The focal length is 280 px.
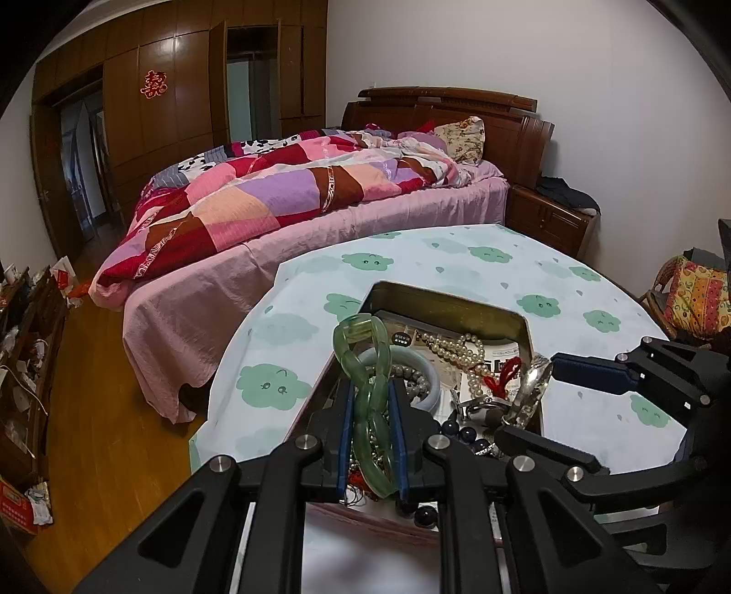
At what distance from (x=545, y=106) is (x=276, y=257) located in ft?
6.259

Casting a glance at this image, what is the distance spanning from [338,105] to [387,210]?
274.2cm

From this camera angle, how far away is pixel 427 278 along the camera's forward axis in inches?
13.56

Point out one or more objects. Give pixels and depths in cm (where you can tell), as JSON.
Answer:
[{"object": "patchwork quilt", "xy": [297, 192], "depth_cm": 81.0}, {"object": "pearl strand", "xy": [452, 347]}, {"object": "cloud-print cloth", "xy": [548, 279], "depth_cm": 35.3}, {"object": "open jewelry tin", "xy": [450, 304], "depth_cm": 25.3}, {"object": "green jade bracelet", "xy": [366, 366]}, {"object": "colourful cushion", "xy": [699, 297]}]

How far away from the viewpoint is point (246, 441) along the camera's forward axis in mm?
173

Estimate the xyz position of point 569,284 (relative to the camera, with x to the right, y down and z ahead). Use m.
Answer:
(0.304, -0.047, 0.345)

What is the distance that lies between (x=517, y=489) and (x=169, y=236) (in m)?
0.861

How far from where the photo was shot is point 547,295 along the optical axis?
1.070 feet

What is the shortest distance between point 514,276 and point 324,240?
2.033 ft

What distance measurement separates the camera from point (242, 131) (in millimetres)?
2933

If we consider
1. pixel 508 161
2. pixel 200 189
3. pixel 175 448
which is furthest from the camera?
pixel 508 161

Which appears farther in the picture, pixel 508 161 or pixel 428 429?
pixel 508 161

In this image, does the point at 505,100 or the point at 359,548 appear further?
the point at 505,100

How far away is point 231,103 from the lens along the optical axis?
8.436 ft

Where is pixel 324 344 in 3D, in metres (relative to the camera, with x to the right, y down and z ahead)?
(-0.040, 0.027, 0.251)

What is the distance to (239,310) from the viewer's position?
0.740 metres

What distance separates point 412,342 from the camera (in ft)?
0.859

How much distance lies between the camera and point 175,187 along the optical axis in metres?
1.090
